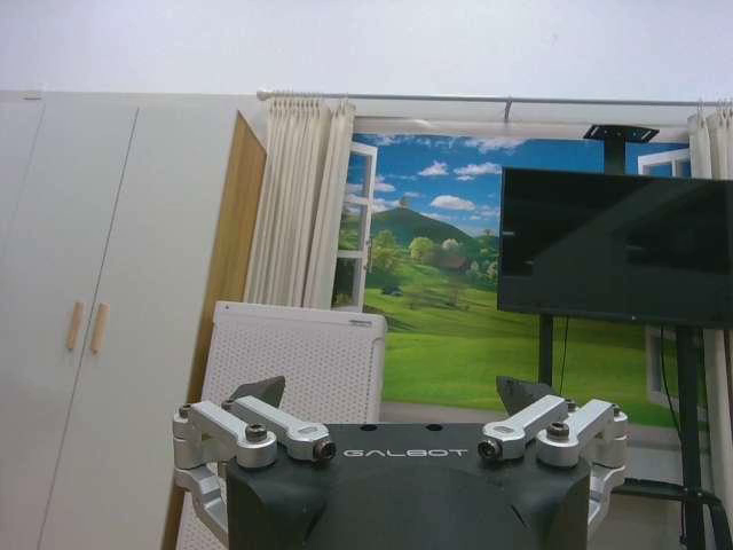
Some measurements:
Question: What's the camera depth reading for the surface at (591, 105)? Reply in plain English.
Answer: From the lens, the surface at (591, 105) is about 205 centimeters away.

Question: what depth is the surface at (541, 134) at
Reply in plain English.
Answer: In camera coordinates, the surface at (541, 134) has a depth of 207 centimeters.

Question: Find the depth of the surface at (643, 507). Reply in plain English.
Answer: The camera is separated from the surface at (643, 507) by 170 centimeters.

Question: At what distance from the camera does the surface at (97, 259) appear? Reply in plain English.
Answer: The depth at the surface at (97, 259) is 160 centimeters.

